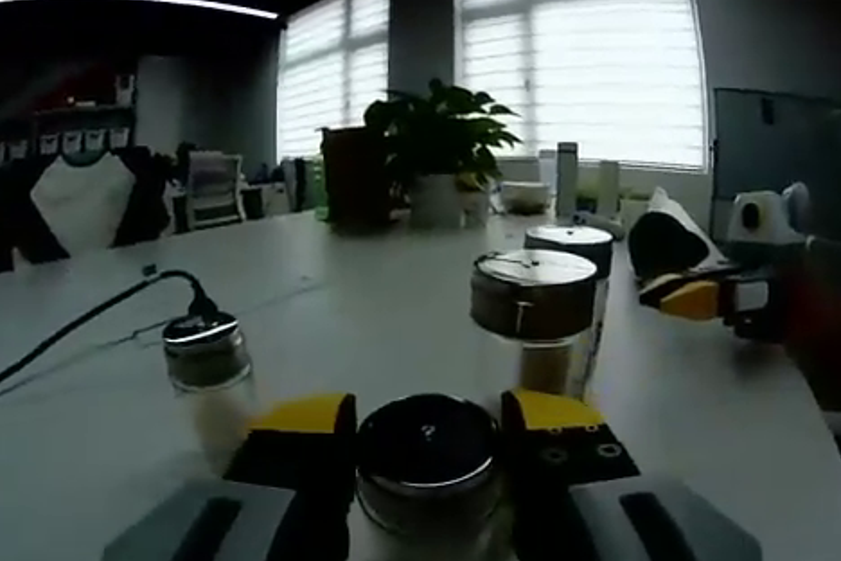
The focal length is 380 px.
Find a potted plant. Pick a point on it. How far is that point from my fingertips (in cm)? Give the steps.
Where the fingertips would meet: pixel (424, 373), depth ~ 12.4 cm
Potted plant: pixel (442, 137), depth ~ 89.4 cm
Forward = object depth - fingertip depth = 89.4 - 12.4 = 77.0 cm
Right of the fingertips ~ 2.9 cm
Down from the fingertips ~ -26.7 cm
Total distance = sqrt(forward**2 + right**2 + down**2) = sqrt(77.0**2 + 2.9**2 + (-26.7)**2) = 81.5 cm
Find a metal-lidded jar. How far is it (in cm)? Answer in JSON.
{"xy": [207, 353], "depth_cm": 14.6}
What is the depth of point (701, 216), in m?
1.845
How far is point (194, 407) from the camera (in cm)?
14.6
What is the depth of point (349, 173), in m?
0.981
